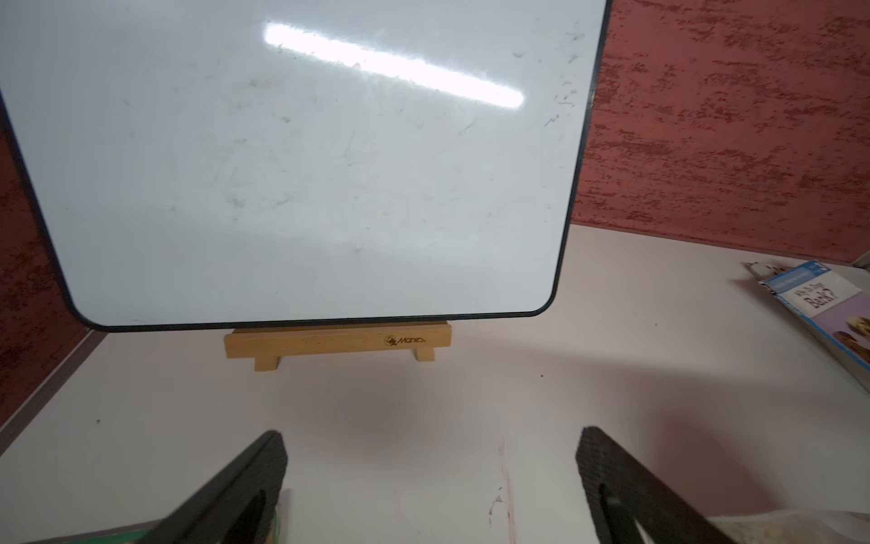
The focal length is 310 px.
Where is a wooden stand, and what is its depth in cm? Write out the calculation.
Position in the image: (336, 340)
Edge pixels: (225, 351), (451, 342)
Span in pixels = √((451 - 225)² + (351 - 342)²) = 226 px
Physical span ≈ 19.0 cm
Depth = focal length · physical span / span in pixels = 310 · 19.0 / 226 = 26.1 cm
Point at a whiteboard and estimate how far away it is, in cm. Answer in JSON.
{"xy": [302, 165], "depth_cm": 23.3}
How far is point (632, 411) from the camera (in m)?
0.315
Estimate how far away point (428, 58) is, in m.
0.225
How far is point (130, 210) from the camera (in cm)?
22.3
